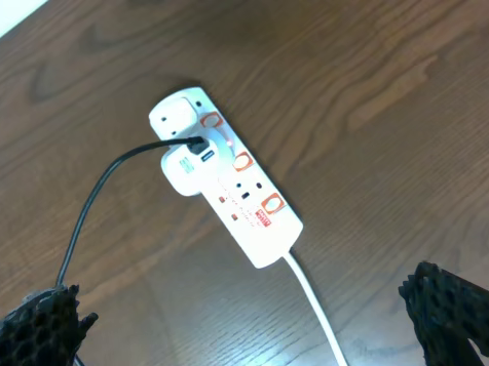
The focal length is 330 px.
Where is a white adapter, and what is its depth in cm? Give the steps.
Pixel: (216, 170)
Edge pixels: (160, 101), (278, 257)
Size in pixels = √((278 - 160)² + (257 - 101)²) = 196 px
Real size ≈ 20.8 cm
Depth = focal length · real size / size in pixels = 330 · 20.8 / 196 = 35.0 cm
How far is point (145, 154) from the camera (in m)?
0.388
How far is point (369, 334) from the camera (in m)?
0.346
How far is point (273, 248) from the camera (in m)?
0.340
